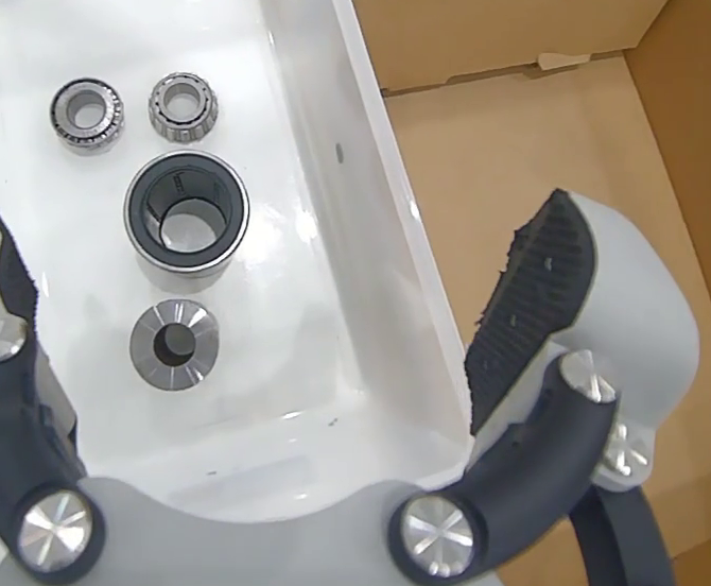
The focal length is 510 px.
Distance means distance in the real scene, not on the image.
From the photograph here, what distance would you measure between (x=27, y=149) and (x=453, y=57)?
0.787 ft

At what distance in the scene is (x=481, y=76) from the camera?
299 mm

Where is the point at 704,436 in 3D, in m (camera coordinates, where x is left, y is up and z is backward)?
(-0.194, -0.079, -0.329)

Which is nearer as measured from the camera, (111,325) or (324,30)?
(324,30)

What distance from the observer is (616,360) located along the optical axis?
0.09m

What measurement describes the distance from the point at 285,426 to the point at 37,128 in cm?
20.8

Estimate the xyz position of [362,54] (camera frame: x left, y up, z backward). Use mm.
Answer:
(-3, 93, -189)

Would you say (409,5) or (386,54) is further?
(386,54)

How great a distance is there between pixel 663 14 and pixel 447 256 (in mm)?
191

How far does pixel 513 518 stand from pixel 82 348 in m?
0.24

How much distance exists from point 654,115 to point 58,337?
1.206 ft

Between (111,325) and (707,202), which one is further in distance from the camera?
(707,202)

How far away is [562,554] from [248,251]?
229mm

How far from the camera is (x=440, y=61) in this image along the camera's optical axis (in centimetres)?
27.0

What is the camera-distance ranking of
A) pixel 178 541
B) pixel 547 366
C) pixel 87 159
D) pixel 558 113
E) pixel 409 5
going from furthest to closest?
pixel 558 113, pixel 87 159, pixel 409 5, pixel 547 366, pixel 178 541

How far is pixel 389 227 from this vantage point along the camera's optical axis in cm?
20.2

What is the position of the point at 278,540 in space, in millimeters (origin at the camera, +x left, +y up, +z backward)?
(9, -29, -65)

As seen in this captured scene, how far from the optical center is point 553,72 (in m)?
0.31

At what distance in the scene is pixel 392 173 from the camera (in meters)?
0.19

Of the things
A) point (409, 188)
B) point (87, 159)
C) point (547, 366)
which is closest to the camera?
point (547, 366)

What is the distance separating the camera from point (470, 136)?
29.8 cm

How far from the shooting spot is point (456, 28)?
25.0 centimetres

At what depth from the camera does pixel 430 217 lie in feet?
0.96
